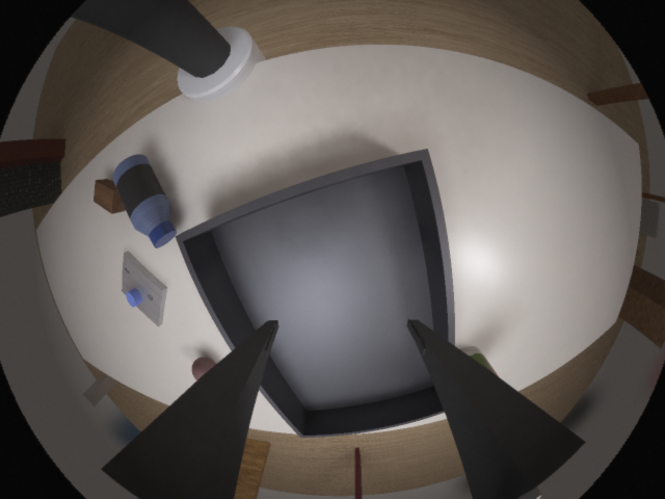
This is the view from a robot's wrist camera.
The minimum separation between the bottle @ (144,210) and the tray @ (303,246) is 0.030 m.
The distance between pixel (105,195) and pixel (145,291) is 0.142 m.
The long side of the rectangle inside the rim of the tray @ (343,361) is 0.278 m.
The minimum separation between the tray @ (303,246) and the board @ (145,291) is 0.103 m.
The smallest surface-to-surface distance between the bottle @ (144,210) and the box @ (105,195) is 0.023 m.
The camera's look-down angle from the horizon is 74°.
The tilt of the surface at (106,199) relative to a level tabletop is 0°.
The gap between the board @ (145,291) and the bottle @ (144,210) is 0.068 m.
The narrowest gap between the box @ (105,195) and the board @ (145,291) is 0.056 m.
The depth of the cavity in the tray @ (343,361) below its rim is 0.045 m.
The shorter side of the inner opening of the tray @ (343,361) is 0.188 m.
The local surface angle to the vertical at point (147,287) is 90°.
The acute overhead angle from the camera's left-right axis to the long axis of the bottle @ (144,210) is 56°.
